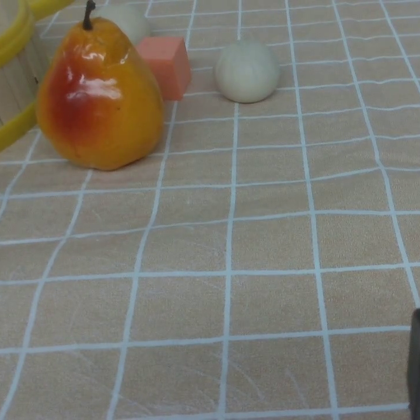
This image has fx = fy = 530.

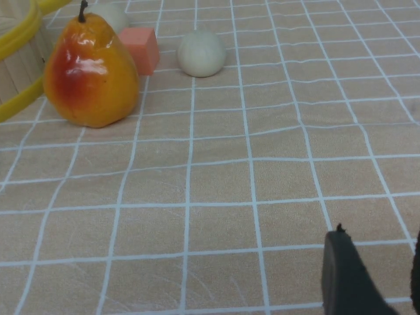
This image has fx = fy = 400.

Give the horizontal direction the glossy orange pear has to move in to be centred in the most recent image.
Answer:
right
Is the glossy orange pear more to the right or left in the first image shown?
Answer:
left
